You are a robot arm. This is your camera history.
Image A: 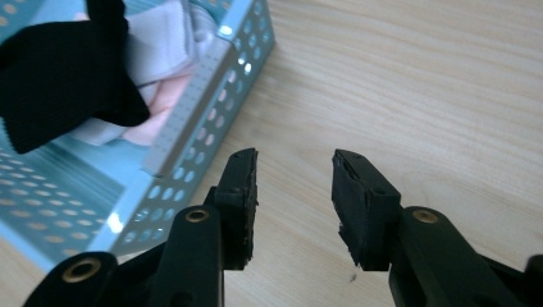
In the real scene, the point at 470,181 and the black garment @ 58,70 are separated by 31.6 centimetres, point to point.
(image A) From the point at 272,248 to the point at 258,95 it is 12.0 centimetres.
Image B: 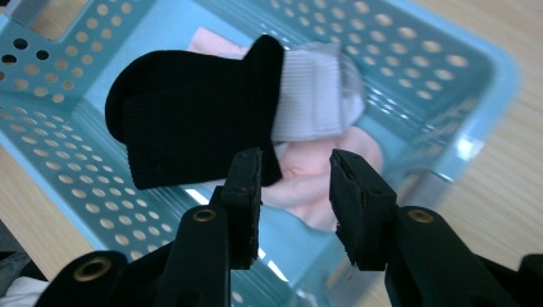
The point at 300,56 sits 21.0 centimetres from the camera.
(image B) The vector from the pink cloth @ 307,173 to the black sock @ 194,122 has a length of 9.3 centimetres.
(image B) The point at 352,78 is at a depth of 20.9 centimetres.
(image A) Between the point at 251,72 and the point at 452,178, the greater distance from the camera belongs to the point at 251,72.
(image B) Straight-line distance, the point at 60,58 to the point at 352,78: 24.2 centimetres.
